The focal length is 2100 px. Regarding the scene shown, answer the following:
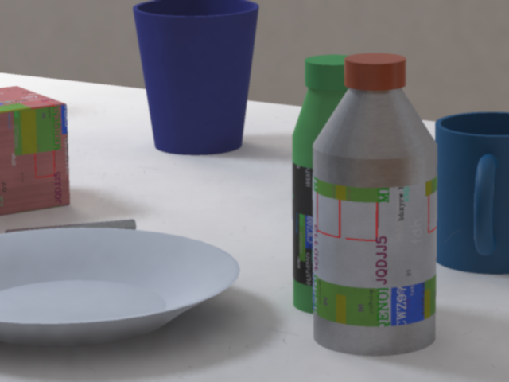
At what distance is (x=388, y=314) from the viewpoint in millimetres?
1022

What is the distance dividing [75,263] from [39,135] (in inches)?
6.56

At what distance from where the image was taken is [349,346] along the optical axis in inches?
40.51

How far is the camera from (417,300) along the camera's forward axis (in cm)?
102.7

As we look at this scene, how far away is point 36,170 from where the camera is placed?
130.6 cm

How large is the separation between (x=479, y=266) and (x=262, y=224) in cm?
16.4

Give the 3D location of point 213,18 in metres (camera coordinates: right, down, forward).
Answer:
(-0.028, -0.117, 1.423)

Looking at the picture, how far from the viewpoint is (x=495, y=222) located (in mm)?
1156

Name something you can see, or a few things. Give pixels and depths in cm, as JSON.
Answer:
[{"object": "mug", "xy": [473, 192], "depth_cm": 115.5}, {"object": "bottle", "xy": [374, 216], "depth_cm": 101.0}]

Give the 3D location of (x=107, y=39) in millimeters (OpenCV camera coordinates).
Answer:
(-281, -290, 4029)

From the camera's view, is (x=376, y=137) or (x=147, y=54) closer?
(x=376, y=137)

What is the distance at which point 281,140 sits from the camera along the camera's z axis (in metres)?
1.500

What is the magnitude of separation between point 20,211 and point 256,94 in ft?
9.295

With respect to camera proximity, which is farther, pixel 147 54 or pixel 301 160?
pixel 147 54

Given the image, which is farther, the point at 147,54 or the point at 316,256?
the point at 147,54

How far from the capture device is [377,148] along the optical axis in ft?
3.296

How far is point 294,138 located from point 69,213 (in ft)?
0.856

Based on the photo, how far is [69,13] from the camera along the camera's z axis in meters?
3.999
